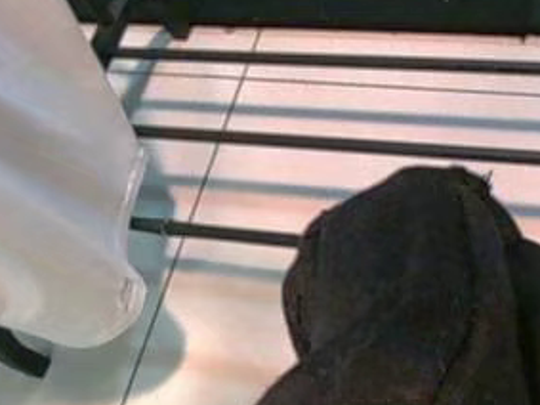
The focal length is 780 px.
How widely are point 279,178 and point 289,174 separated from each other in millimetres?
12

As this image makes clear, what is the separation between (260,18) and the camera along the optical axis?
102.2 centimetres

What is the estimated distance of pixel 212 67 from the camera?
1.018m

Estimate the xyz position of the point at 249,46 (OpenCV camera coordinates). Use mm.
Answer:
(-25, -200, 1015)

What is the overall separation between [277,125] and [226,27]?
0.184 metres

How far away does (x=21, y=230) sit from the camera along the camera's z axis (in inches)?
23.43

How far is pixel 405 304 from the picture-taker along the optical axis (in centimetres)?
7.2

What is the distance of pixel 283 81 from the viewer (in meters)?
0.966

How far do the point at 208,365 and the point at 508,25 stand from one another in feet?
1.667

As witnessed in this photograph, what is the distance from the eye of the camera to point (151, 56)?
103.5cm

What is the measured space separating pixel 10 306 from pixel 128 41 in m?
0.559

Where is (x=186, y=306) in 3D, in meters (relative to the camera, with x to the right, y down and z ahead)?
(-0.086, 0.110, 0.859)

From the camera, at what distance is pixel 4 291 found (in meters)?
0.601

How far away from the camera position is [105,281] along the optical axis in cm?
67.6

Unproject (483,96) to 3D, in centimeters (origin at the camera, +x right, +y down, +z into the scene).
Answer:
(24.0, -11.9, 85.3)

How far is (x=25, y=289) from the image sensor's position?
2.012 feet

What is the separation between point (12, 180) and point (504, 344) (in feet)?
1.910

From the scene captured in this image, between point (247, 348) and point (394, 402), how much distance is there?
29.78 inches
